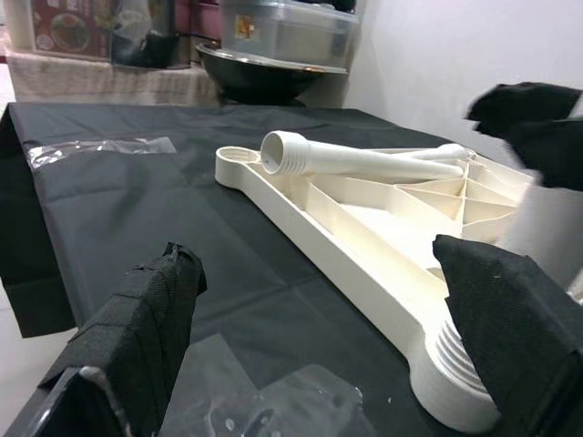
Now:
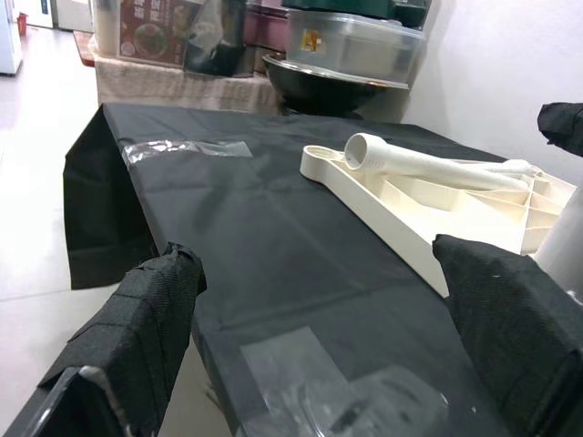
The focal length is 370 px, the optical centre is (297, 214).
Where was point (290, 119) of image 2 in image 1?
[224, 111]
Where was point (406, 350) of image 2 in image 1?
[325, 346]
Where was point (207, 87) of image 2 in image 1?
[140, 81]
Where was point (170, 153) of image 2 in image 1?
[81, 154]
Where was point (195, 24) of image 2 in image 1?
[119, 13]
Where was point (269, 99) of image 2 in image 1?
[208, 90]
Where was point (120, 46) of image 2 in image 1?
[36, 40]
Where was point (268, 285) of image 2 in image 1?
hidden
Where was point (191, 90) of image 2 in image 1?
[123, 85]
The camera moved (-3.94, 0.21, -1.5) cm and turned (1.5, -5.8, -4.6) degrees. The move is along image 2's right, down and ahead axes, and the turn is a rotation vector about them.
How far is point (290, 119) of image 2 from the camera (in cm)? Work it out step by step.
Match in image 1: (224, 111)
Lens distortion: small
Corrected for the turn = (224, 111) rotated by (-1.5, 5.8, 4.6) degrees = (270, 119)
Parallax in x = 270 - 290 = -20 px
Pixels from centre = 270 - 297 = -27 px
Depth = (focal length * move right - pixels from centre * move ahead) / parallax = (370 * (-3.94) - (-27) * (-1.5)) / (-20) = (-1457.8 - 40.5) / (-20) = -1498.3 / (-20) = 74.9 cm
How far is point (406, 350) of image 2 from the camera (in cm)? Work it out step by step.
Match in image 1: (325, 346)
Lens distortion: small
Corrected for the turn = (325, 346) rotated by (-1.5, 5.8, 4.6) degrees = (352, 362)
Parallax in x = 352 - 406 = -54 px
Pixels from centre = 352 - 297 = 55 px
Depth = (focal length * move right - pixels from centre * move ahead) / parallax = (370 * (-3.94) - 55 * (-1.5)) / (-54) = (-1457.8 - (-82.5)) / (-54) = -1375.3 / (-54) = 25.5 cm
